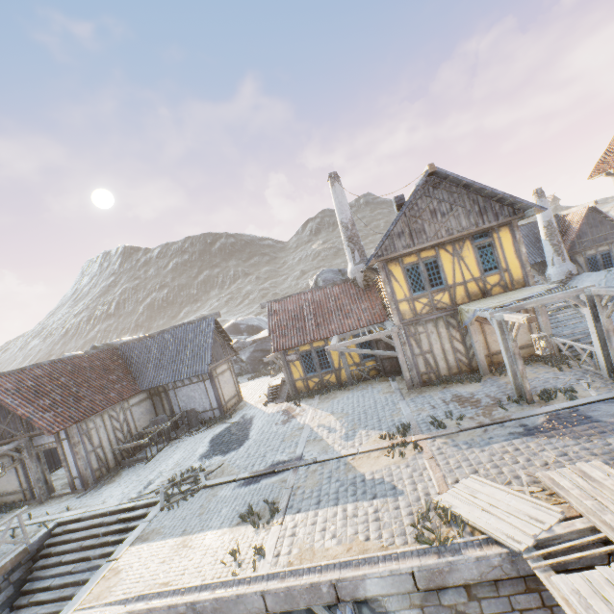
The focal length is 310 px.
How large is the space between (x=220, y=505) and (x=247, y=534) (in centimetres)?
198

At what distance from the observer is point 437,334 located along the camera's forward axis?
13530 mm

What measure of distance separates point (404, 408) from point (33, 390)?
16402 mm

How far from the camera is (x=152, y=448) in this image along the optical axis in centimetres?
1596

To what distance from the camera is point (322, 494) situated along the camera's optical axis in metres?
8.34

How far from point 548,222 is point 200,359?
82.3 feet

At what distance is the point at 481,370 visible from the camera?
12958 millimetres

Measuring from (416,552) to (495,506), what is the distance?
71.9 inches

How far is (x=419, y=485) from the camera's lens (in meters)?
7.56

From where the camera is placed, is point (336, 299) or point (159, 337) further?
point (159, 337)

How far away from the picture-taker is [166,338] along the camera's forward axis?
19.5m

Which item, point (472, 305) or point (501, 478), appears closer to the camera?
point (501, 478)

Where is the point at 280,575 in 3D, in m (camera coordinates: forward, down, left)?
(6.12, 5.35, 0.53)

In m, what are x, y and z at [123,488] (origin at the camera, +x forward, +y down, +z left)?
(12.52, 7.39, 7.45)

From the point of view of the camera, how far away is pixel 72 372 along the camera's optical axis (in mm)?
16248

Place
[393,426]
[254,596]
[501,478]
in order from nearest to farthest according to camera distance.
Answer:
[254,596], [501,478], [393,426]

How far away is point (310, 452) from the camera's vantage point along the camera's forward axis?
10824 millimetres

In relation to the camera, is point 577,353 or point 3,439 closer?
point 577,353

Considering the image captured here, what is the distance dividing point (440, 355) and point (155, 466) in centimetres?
1365

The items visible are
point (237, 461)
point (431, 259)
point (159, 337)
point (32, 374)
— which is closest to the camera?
point (237, 461)

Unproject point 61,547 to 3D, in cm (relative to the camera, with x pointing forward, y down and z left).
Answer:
(1060, 828, 847)

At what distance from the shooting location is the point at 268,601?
19.2 feet

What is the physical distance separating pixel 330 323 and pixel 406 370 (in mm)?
5174
